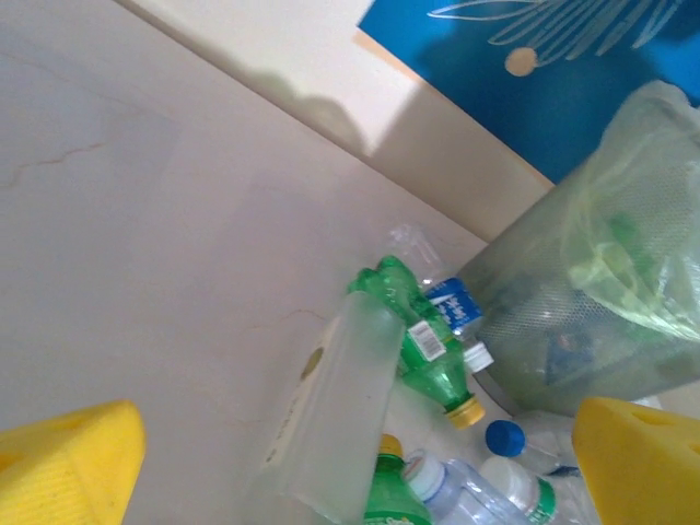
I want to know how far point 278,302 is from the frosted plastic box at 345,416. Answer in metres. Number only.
0.125
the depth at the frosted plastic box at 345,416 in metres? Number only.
0.265
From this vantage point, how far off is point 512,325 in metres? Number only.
0.419
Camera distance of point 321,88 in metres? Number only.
0.561
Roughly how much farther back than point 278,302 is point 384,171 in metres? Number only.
0.284
